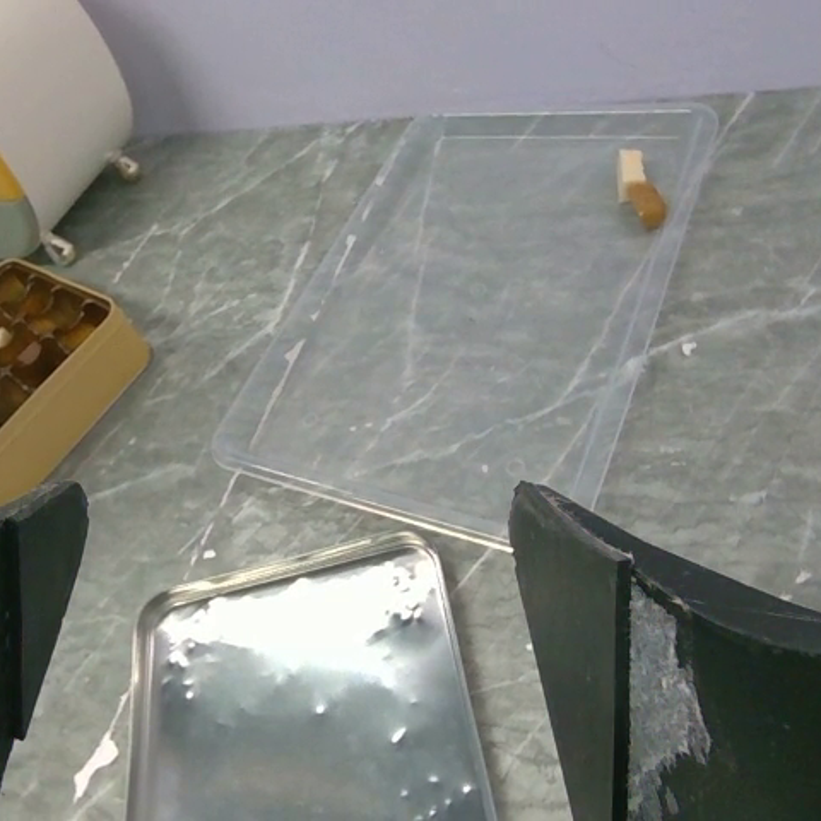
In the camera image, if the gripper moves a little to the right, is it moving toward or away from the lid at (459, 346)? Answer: toward
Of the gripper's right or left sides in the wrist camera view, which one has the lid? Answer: right
